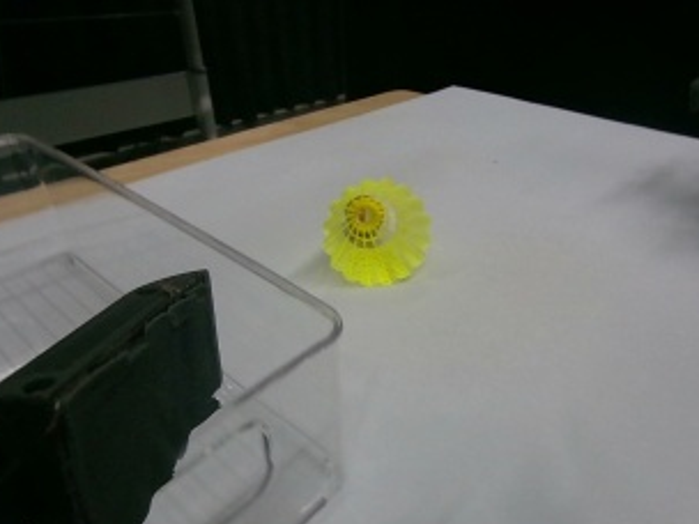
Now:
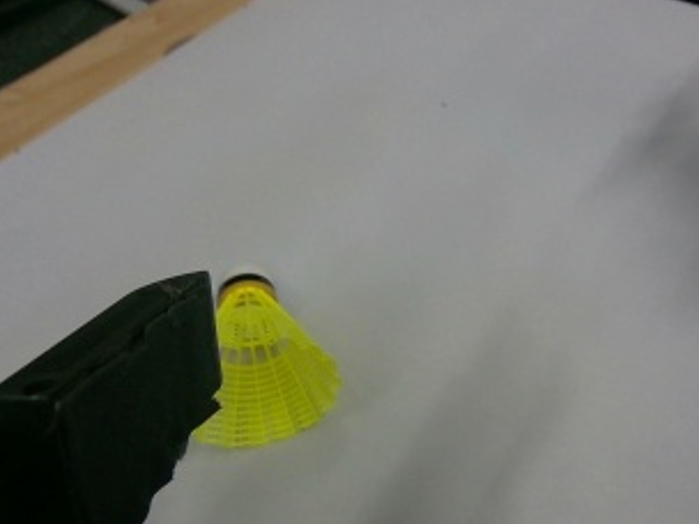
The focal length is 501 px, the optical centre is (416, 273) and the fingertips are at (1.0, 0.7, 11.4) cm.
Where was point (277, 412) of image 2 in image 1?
[378, 271]
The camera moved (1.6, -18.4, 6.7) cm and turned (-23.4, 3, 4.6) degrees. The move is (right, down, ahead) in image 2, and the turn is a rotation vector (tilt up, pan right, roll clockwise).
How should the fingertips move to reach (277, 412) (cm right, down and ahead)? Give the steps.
Same point in image 1: (378, 271)
Lens distortion: small
Corrected for the turn = (378, 271) rotated by (23.4, -3, -4.6) degrees = (338, 58)
Disparity in y = 58 - 412 = -354 px
Pixels from centre = 58 - 273 = -215 px
Depth = (focal length * move down - pixels from centre * move ahead) / disparity = (501 * (-18.4) - (-215) * 6.7) / (-354) = (-9218.4 - (-1440.5)) / (-354) = -7777.9 / (-354) = 22.0 cm
Right of the camera = (x - centre x) * depth / focal length = (277 - 416) * 22.0 / 501 = -6.1 cm
Down from the camera = (y - centre y) * depth / focal length = (412 - 273) * 22.0 / 501 = 6.1 cm
Offset = (right, down, depth) - fingertips = (-6.1, 6.1, 22.0) - (1.0, 0.7, 11.4) = (-7.1, 5.4, 10.6) cm
Between the fingers? no
